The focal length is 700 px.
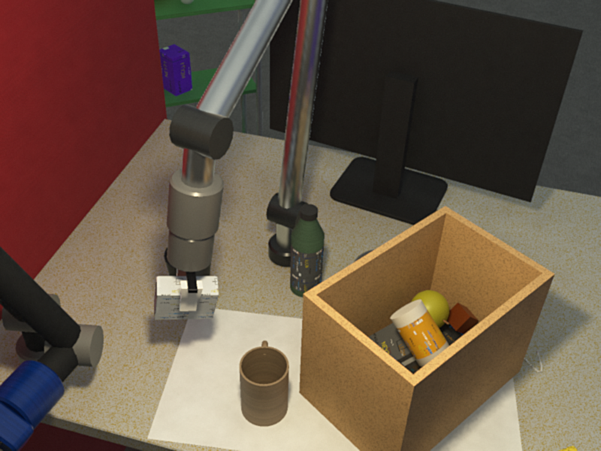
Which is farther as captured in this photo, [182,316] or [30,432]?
[182,316]

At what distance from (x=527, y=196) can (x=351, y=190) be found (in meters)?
0.35

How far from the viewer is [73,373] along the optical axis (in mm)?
1114

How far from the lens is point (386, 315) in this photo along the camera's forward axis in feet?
3.74

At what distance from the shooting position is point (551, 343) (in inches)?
46.83

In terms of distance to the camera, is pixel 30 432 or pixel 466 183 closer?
pixel 30 432

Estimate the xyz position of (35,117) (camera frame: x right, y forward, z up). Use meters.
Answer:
(-0.443, 1.179, 0.180)

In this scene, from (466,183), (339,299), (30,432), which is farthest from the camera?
(466,183)

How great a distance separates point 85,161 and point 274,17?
1.982 ft

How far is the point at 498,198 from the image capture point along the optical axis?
1.49m

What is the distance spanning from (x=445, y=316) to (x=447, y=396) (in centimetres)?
16.9

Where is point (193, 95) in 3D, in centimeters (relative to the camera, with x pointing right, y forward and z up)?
(-33.0, 216.8, 40.1)

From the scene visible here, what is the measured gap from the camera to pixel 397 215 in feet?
4.67

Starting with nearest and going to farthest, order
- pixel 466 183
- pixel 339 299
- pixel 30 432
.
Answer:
pixel 30 432 < pixel 339 299 < pixel 466 183

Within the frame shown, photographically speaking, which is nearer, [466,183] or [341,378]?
[341,378]

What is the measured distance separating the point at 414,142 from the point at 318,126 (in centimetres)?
20.9

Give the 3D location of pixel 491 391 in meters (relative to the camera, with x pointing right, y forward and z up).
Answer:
(0.295, 1.088, -0.256)

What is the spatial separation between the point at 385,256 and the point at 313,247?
0.581 feet

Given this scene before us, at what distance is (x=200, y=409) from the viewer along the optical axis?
107.0 cm

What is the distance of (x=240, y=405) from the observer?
1077 mm

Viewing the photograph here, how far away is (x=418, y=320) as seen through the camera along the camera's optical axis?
0.95 meters

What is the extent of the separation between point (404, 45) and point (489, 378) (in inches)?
24.03

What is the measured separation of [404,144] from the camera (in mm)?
1376
